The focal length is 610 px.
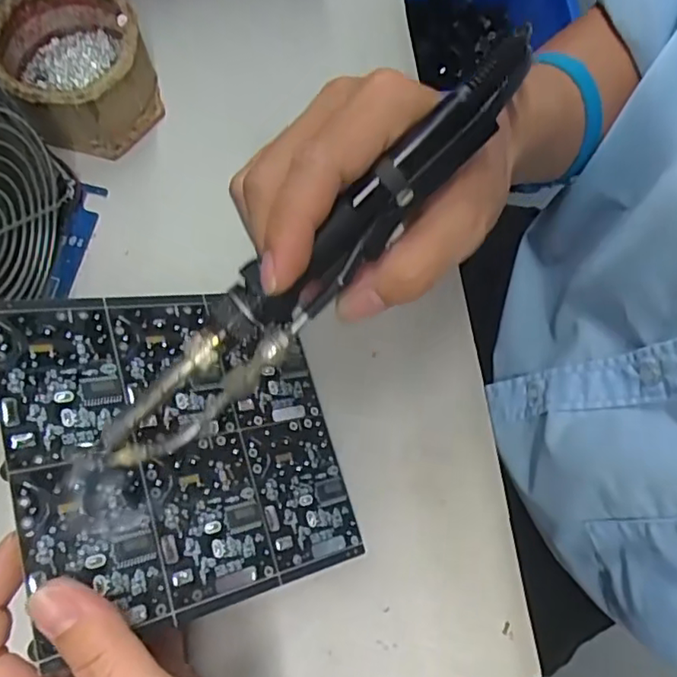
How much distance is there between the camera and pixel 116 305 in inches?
10.58

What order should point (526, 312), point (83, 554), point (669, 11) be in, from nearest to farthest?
point (83, 554)
point (669, 11)
point (526, 312)

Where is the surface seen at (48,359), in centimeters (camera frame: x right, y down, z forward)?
(-11.6, 0.8, 24.4)

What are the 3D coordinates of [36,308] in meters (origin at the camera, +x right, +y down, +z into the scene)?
(-0.123, -0.012, 0.249)

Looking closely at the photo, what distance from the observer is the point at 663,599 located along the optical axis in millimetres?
298

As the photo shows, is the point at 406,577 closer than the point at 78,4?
Yes

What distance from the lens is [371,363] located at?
325 millimetres

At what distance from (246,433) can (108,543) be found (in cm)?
7.5

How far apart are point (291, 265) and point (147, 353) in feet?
0.33

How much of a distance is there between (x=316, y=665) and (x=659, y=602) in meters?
0.17

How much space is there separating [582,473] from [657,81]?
0.698ft

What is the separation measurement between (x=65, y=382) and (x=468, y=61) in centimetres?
117.1

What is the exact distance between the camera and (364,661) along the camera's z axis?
28.4 centimetres

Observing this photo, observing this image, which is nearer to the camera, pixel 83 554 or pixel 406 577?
pixel 83 554

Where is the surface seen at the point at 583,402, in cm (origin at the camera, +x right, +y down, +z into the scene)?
(14.8, 3.9, 36.9)

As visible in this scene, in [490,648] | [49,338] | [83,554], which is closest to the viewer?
[83,554]

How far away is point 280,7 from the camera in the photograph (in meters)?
0.40

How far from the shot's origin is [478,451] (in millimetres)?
313

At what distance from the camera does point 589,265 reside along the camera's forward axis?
0.38m

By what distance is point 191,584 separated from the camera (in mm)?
239

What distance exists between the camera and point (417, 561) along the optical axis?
301 mm

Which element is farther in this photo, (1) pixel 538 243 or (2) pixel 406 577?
(1) pixel 538 243

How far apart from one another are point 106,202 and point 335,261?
18.8 cm
